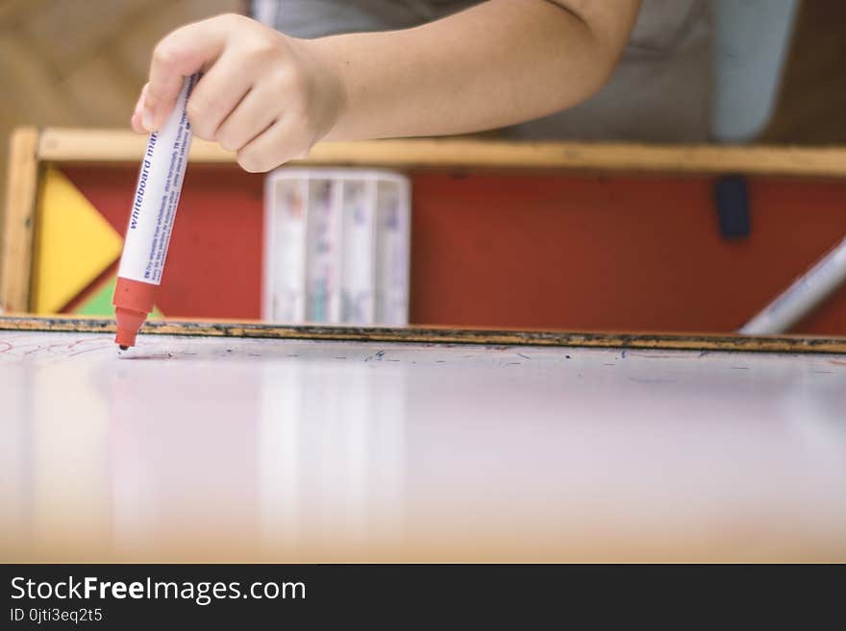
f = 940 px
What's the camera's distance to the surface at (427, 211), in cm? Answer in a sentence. In camera coordinates, the surface at (427, 211) has a depth of 65.6 cm.
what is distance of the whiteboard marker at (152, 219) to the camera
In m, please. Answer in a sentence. Measured from the camera, the whiteboard marker at (152, 219) is 0.332 m away.
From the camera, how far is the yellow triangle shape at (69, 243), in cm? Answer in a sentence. Measured from the camera, the yellow triangle shape at (69, 243) is 66.9 cm away.
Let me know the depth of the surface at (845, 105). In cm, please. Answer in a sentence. From where the picture was taken, the surface at (845, 105) is about 70.4 cm away.
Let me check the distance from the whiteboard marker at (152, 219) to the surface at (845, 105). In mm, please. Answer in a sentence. Measured point to point, the whiteboard marker at (152, 219) and the surface at (845, 105) are 567 mm apart.
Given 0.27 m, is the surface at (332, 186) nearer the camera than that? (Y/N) N.
